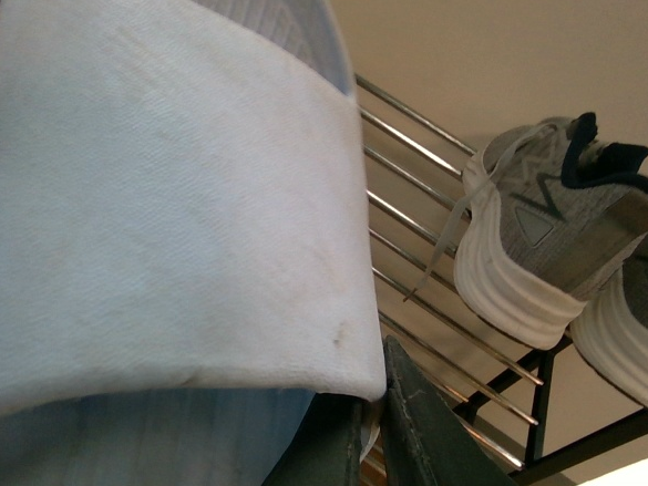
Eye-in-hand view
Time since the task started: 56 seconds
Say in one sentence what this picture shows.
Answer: A large white fabric-like item fills the left of the view, with grey sneakers sitting on a metal rack to the right.
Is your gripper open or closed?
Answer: It looks nearly closed.
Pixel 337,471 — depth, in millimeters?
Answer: Somewhere near 61 mm.
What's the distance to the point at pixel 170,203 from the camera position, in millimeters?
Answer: Its depth is about 62 mm.
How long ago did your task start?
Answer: My task started 56 seconds ago.
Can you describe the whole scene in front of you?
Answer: A large, slightly marked white item is close to my camera on the left, with dark gripper fingers at the bottom. Behind it is a rack of shiny metal bars with a black frame, holding grey shoes with thick white soles. The wall behind is a plain beige-brown.
